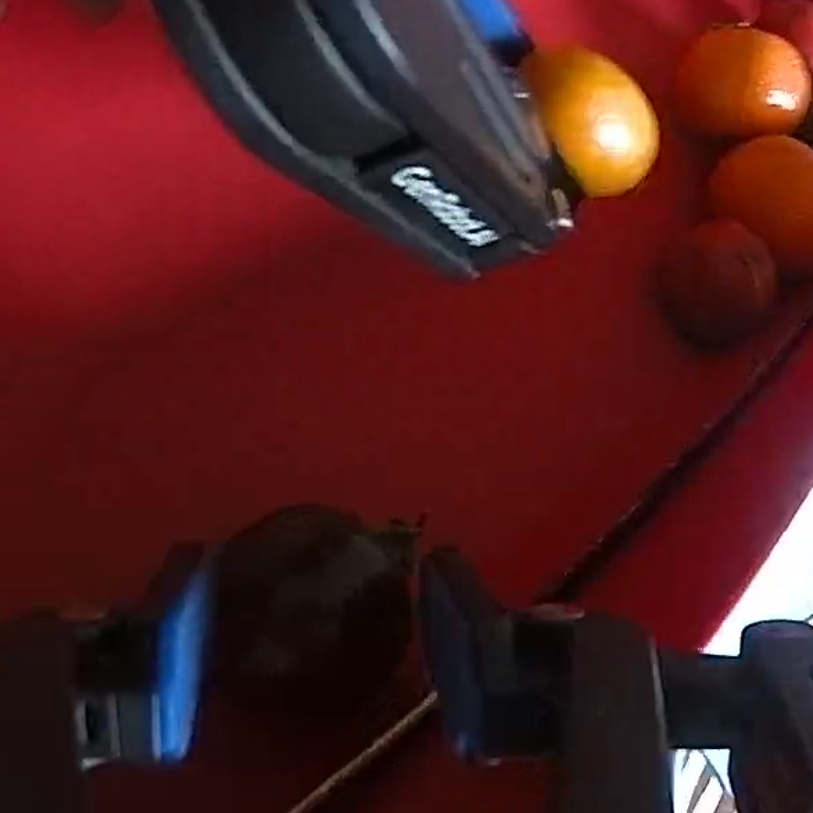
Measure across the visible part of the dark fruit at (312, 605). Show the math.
Physical size ≈ 3.1 cm
Opposite edges: (304, 710), (320, 506)
Size in the image = √((320 - 304)² + (710 - 506)²) = 205 px
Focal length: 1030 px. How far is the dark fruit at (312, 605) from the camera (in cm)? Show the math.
Distance = focal length · physical size / size in the image = 1030 · 3.1 / 205 = 15.6 cm
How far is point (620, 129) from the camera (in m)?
0.213
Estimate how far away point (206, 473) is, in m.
0.195
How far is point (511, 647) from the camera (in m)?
0.108
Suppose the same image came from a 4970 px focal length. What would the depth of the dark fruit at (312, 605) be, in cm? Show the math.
Distance = focal length · physical size / size in the image = 4970 · 3.1 / 205 = 75.2 cm
